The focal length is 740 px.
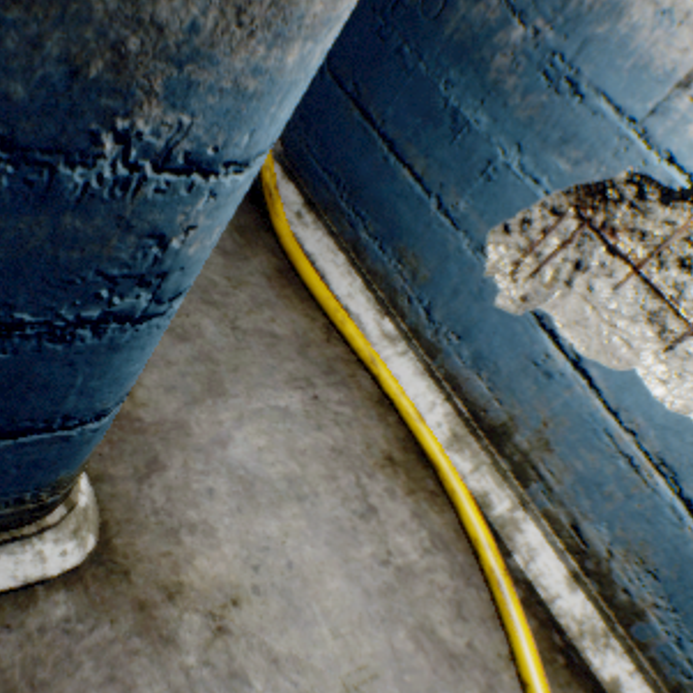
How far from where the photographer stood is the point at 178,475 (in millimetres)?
2268

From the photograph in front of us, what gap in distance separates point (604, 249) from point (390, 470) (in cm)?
105

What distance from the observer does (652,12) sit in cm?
258

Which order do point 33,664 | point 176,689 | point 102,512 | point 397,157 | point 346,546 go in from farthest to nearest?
1. point 397,157
2. point 346,546
3. point 102,512
4. point 176,689
5. point 33,664

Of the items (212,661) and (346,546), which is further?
(346,546)

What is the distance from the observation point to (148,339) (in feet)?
4.43

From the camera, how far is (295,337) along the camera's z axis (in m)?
3.09

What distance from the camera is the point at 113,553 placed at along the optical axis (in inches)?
76.9

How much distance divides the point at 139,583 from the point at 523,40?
2.27 m

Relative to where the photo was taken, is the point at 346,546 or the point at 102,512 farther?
the point at 346,546

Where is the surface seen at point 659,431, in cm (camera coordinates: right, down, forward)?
(98, 29, 262)

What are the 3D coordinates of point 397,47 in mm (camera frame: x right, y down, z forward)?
(170, -1206, 3215)

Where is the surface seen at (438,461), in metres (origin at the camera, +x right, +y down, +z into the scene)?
(0.33, 0.46, 2.98)

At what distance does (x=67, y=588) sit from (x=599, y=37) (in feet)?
7.83

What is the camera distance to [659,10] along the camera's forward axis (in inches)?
101

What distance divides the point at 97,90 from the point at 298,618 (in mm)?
1742

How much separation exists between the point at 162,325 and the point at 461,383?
1911 mm

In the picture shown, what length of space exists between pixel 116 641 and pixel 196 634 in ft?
0.78

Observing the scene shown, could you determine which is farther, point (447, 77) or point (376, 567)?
point (447, 77)

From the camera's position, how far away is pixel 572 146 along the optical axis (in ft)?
9.06

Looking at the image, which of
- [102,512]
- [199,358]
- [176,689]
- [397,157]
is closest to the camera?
[176,689]

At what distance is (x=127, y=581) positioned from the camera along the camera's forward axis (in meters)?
1.92

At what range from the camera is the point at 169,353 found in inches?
103
